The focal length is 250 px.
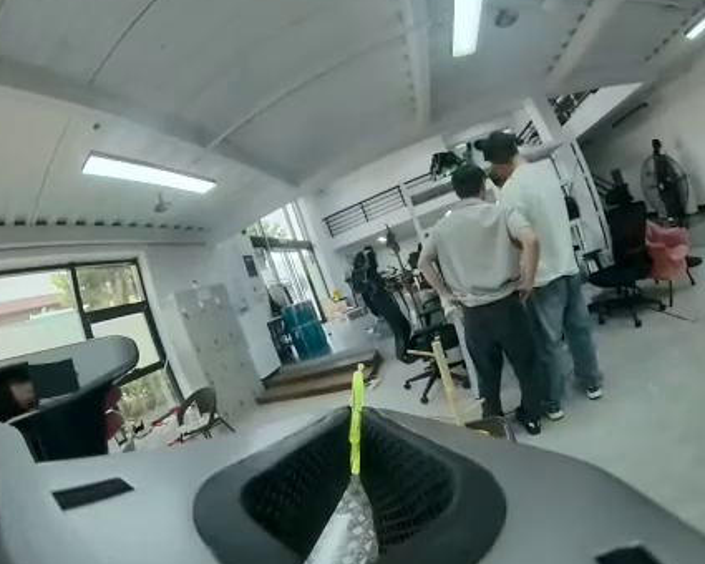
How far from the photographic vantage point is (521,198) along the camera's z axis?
3.541ft

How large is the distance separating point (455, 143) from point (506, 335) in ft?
22.593

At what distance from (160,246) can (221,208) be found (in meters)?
1.000

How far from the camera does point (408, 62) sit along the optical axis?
1741 mm

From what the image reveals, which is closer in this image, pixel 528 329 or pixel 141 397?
pixel 528 329

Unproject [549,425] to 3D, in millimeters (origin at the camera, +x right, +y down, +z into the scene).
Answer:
(1130, 823, 1078)

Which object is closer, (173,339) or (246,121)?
(246,121)

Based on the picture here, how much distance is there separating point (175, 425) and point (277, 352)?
2121 millimetres

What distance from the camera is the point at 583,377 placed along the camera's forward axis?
3.717ft

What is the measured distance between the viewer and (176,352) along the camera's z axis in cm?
264.1

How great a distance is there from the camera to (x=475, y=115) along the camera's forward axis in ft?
8.190

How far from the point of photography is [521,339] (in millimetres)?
1062

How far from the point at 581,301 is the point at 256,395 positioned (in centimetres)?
355.2

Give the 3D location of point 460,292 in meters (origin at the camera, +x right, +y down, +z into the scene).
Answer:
(0.546, 0.053, 1.200)

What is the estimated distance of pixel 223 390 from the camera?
8.780ft

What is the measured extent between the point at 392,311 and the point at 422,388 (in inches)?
30.61

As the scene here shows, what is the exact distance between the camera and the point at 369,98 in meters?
2.127

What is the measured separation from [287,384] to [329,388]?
2.558 ft

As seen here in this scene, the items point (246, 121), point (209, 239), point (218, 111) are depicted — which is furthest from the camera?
point (209, 239)

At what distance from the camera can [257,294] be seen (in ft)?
14.586

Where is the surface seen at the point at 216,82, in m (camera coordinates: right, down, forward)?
(-0.952, -1.393, 1.355)

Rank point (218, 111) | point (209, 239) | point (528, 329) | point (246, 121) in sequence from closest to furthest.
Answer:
point (528, 329) → point (218, 111) → point (246, 121) → point (209, 239)

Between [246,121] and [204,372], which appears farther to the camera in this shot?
[204,372]
